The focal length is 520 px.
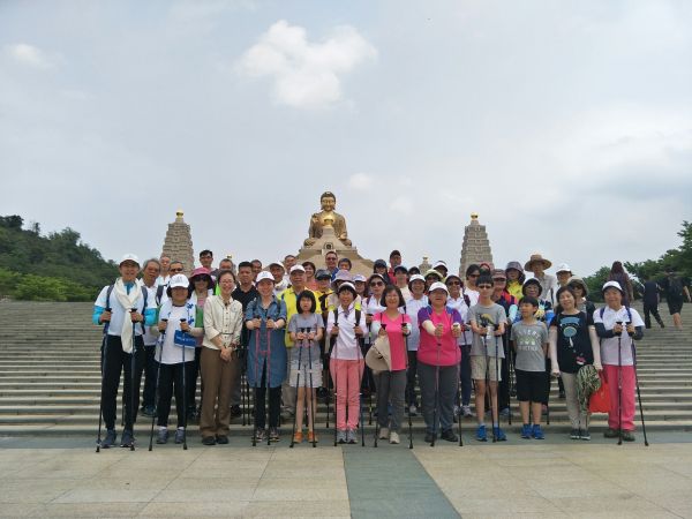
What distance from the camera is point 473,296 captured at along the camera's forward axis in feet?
25.1

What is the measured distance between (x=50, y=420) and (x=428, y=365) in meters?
5.10

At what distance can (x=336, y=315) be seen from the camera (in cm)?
617

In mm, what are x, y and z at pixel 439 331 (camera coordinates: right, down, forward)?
(1058, 811, 5883)

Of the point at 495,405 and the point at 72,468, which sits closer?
the point at 72,468

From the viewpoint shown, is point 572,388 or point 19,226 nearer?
point 572,388

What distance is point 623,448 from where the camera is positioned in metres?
5.81

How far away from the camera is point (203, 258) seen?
8883 mm

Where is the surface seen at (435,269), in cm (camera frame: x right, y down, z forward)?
(136, 15, 798)

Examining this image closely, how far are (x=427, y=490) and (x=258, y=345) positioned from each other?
262 cm

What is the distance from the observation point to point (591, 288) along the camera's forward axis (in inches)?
1837

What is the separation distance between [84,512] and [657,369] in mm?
9680

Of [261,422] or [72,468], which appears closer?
[72,468]

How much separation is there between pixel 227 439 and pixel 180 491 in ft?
6.38

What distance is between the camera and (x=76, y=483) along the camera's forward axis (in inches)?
173

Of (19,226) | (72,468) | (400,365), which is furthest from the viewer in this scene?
(19,226)

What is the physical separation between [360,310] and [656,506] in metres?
3.46

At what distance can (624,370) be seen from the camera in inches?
248

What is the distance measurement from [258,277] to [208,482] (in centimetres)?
246

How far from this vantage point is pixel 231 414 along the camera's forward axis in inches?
275

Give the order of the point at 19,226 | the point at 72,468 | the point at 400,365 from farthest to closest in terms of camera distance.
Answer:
1. the point at 19,226
2. the point at 400,365
3. the point at 72,468

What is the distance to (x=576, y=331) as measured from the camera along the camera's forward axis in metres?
6.32

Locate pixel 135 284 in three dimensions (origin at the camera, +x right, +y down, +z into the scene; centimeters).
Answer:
(-245, 29, 608)
